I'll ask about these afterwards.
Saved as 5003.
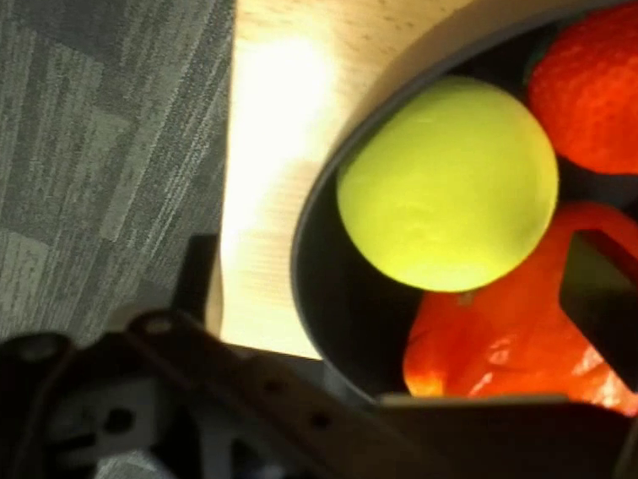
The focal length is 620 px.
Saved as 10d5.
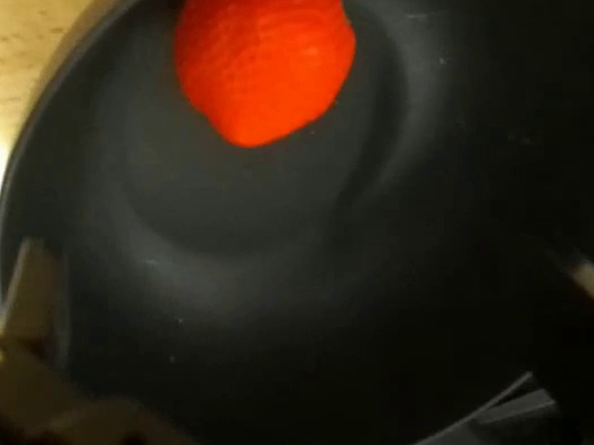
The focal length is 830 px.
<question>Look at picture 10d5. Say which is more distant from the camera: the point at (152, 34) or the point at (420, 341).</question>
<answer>point at (420, 341)</answer>
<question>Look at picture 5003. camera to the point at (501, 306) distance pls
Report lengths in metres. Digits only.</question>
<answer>0.182</answer>
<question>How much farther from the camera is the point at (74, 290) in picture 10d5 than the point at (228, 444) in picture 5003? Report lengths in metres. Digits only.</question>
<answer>0.142</answer>
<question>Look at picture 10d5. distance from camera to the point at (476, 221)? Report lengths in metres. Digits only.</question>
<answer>0.267</answer>
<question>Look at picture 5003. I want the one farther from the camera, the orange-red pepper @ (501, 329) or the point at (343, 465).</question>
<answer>orange-red pepper @ (501, 329)</answer>
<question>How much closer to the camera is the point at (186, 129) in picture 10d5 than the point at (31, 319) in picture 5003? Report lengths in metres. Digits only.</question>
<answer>1.561</answer>
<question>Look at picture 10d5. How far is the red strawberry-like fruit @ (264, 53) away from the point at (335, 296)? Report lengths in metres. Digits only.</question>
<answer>0.110</answer>
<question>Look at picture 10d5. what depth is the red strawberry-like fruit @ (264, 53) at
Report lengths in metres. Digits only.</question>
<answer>0.198</answer>
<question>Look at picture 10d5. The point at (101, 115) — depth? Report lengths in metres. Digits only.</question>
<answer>0.229</answer>
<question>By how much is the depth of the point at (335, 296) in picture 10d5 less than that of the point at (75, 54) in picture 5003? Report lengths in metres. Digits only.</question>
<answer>0.898</answer>
